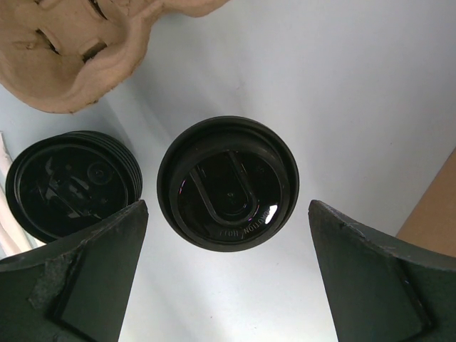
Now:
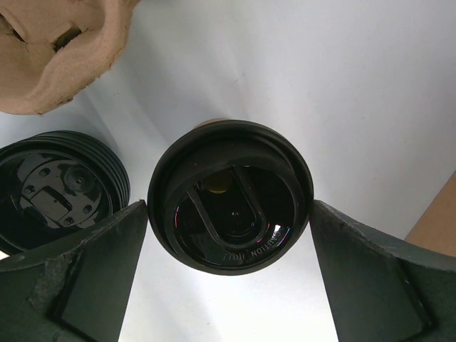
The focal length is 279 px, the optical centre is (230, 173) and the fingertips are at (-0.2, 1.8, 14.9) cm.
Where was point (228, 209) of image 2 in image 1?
[224, 190]
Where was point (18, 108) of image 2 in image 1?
[54, 107]
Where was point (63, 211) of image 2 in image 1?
[83, 201]
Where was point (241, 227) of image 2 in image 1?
[235, 206]
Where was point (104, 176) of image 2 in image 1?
[121, 168]
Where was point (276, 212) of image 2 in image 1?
[264, 193]
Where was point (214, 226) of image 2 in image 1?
[212, 204]
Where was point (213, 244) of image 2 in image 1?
[211, 220]
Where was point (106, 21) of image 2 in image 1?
[130, 36]
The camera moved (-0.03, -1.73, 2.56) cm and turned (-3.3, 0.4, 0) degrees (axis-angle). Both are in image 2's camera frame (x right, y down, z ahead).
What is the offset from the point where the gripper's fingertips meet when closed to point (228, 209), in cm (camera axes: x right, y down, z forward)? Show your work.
In image 1: (224, 190)
Lens distortion: small
Without the rotation = (224, 190) rotated by (3.3, -0.4, 0) degrees = (222, 174)
Parallax in y = 174 − 209 = -35 px
Pixels from centre = 174 − 173 = 1 px
Depth = (focal length × move down − pixels from centre × move ahead) ÷ parallax = (279 × (-1.73) − 1 × 2.56) ÷ (-35) = (-482.67 − 2.56) ÷ (-35) = -485.23 ÷ (-35) = 13.9 cm
Right of the camera = (x − centre x) × depth ÷ focal length = (228 − 230) × 13.9 ÷ 279 = -0.1 cm
Down from the camera = (y − centre y) × depth ÷ focal length = (209 − 173) × 13.9 ÷ 279 = 1.8 cm
Offset = (right, down, depth) − fingertips = (-0.1, 1.8, 13.9) − (-0.2, 1.8, 14.9) = (0.1, 0.0, -1.0) cm
Would closing now pinch that exact spot? yes
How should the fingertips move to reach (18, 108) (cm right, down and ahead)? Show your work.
In image 1: (54, 107)
Lens distortion: small
Without the rotation = (54, 107) rotated by (3.3, -0.4, 0) degrees = (48, 89)
Parallax in x = 48 − 18 = 30 px
Pixels from centre = 48 − 230 = -182 px
Depth = (focal length × move right − pixels from centre × move ahead) ÷ parallax = (279 × (-0.03) − (-182) × 2.56) ÷ 30 = (-8.37 − (-465.92)) ÷ 30 = 457.55 ÷ 30 = 15.3 cm
Right of the camera ≈ -11.8 cm
Down from the camera ≈ -3.6 cm
Offset = (right, down, depth) − fingertips = (-11.8, -3.6, 15.3) − (-0.2, 1.8, 14.9) = (-11.6, -5.4, 0.4) cm
Would closing now pinch that exact spot? no
